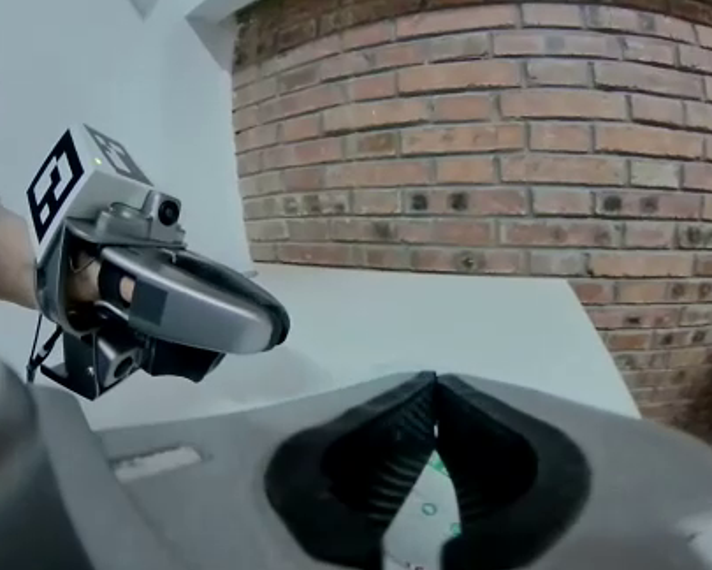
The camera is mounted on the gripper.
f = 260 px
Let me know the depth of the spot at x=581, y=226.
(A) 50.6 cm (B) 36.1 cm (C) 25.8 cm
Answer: (B) 36.1 cm
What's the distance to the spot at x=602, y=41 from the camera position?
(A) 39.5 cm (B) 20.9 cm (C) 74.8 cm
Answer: (B) 20.9 cm
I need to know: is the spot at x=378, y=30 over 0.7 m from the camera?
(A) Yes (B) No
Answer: (B) No
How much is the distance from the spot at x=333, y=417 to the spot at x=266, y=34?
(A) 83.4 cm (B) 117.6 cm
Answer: (A) 83.4 cm
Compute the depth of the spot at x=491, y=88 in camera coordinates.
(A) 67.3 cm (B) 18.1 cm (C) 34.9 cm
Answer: (C) 34.9 cm
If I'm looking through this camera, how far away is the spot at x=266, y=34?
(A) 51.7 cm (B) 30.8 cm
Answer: (A) 51.7 cm
